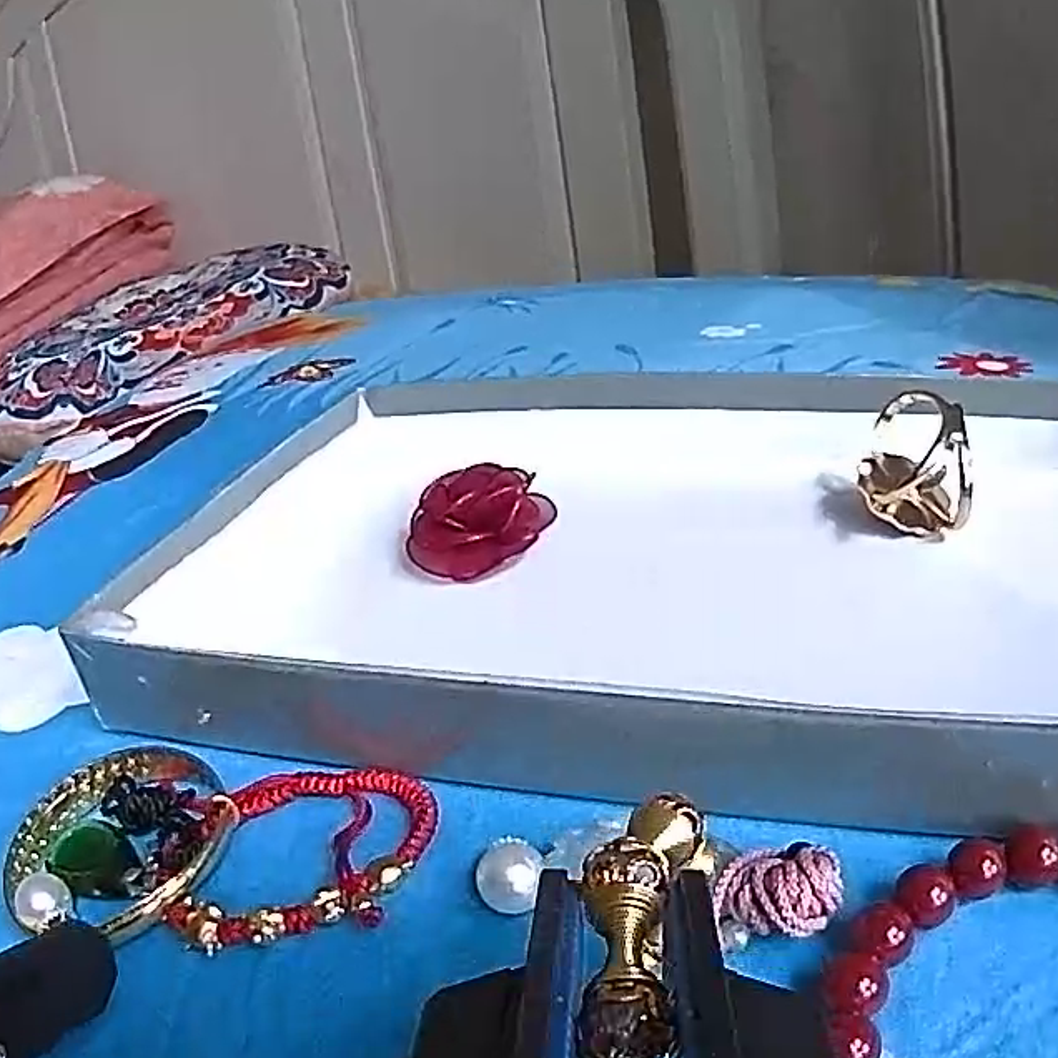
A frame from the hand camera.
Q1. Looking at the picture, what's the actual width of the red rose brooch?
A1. 42 mm

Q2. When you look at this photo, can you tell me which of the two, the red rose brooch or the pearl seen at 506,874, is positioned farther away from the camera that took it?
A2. the red rose brooch

